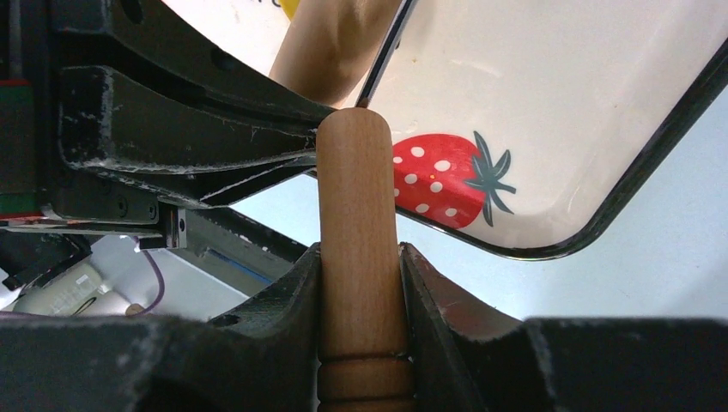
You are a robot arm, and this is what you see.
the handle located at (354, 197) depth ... 12.1 centimeters
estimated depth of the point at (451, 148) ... 20.8 centimeters
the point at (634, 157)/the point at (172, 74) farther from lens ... The point at (634, 157)
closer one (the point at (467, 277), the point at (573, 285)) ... The point at (573, 285)
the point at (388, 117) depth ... 21.3 centimeters
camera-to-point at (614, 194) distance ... 16.8 centimeters
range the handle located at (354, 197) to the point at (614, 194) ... 12.7 centimeters
